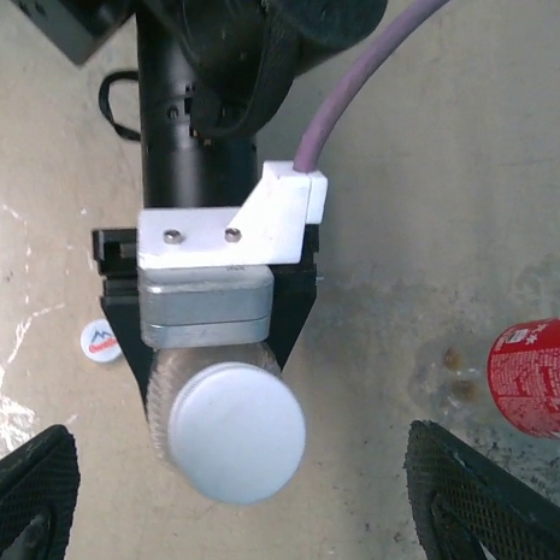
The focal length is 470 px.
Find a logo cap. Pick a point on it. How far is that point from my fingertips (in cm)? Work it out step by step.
Where the fingertips would meet: at (242, 447), depth ≈ 9.6 cm
Logo cap: at (100, 341), depth ≈ 34.3 cm
Ahead = object depth − fingertip depth = 34.3 − 9.6 = 24.7 cm
Right of the fingertips ≈ -9.9 cm
Down from the fingertips ≈ 0.8 cm
Total distance = √(ahead² + right² + down²) = √(24.7² + (-9.9)² + 0.8²) = 26.6 cm
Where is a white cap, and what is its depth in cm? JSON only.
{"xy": [237, 431], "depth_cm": 13.3}
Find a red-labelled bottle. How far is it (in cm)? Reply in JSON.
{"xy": [554, 377], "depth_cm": 23.6}
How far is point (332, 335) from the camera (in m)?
0.384
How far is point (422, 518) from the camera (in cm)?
8.7
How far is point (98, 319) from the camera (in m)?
0.348
